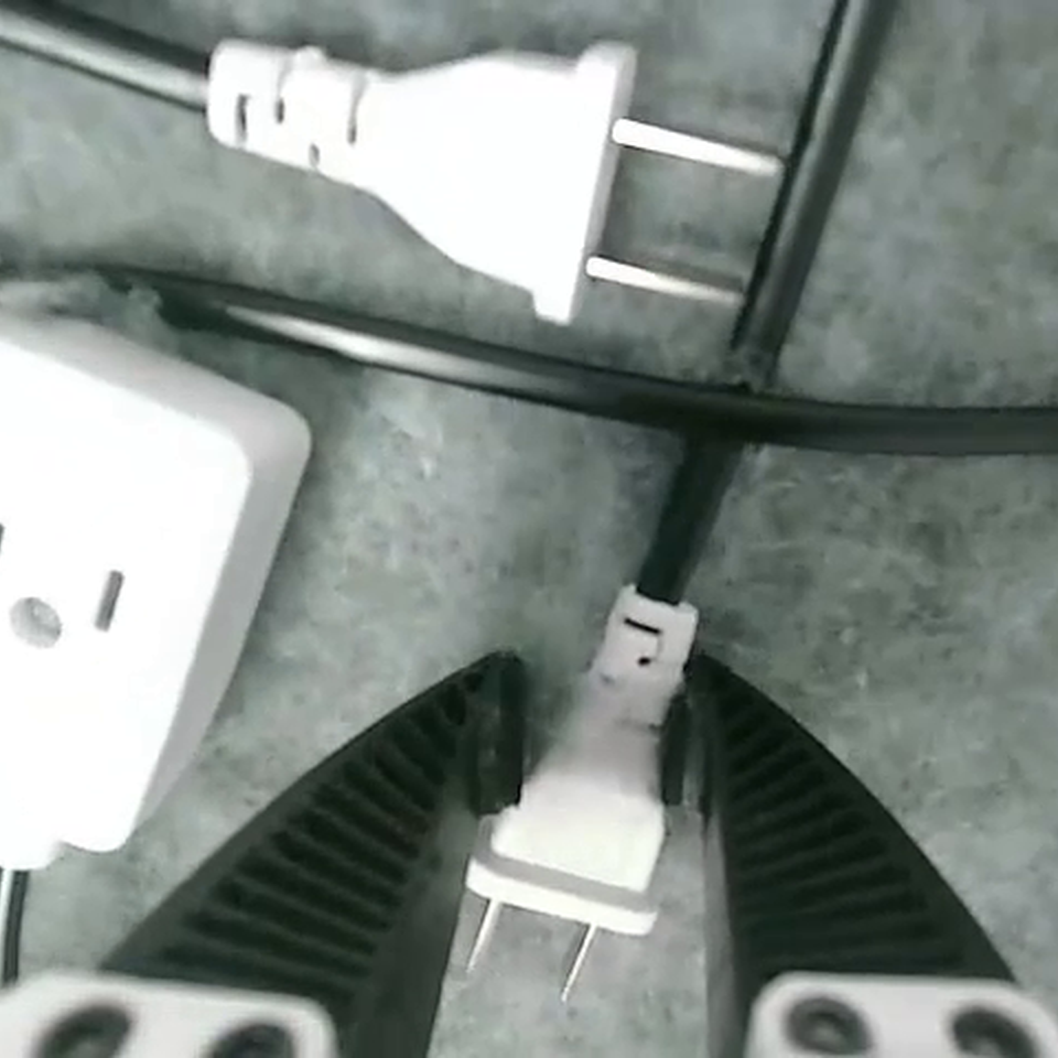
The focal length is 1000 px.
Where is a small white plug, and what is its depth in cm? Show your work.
Position in the image: (571, 854)
Edges: (555, 916), (657, 603)
Span in pixels = √((657 − 555)² + (916 − 603)²) = 329 px
Physical span ≈ 4.2 cm
Depth = focal length × physical span / span in pixels = 1000 × 4.2 / 329 = 12.8 cm
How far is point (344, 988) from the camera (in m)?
0.08
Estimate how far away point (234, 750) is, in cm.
13.4
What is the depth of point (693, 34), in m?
0.10
